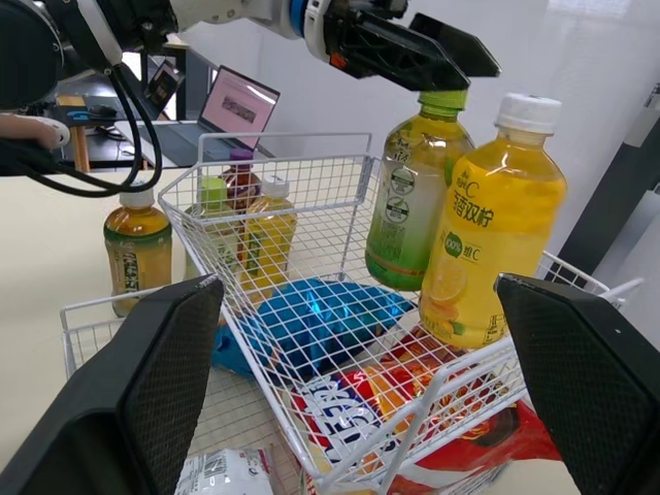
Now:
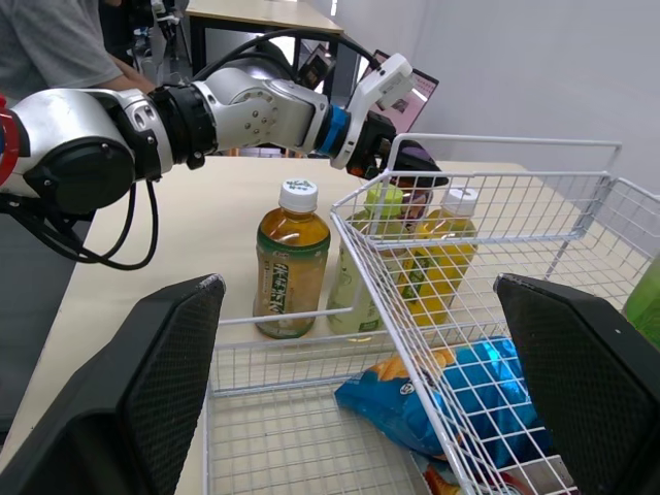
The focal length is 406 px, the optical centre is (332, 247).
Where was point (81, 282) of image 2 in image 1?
out of view
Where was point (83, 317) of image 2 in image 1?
out of view
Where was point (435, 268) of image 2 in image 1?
[264, 241]
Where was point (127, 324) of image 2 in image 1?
on the gripper
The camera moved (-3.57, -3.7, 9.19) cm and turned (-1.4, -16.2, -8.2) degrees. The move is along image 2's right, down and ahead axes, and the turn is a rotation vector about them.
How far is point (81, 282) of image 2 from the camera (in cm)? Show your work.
In image 1: out of view, so can't triangulate
Estimated depth ≈ 39.3 cm
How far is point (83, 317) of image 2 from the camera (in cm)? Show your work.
In image 1: out of view, so can't triangulate
Estimated depth ≈ 36.1 cm
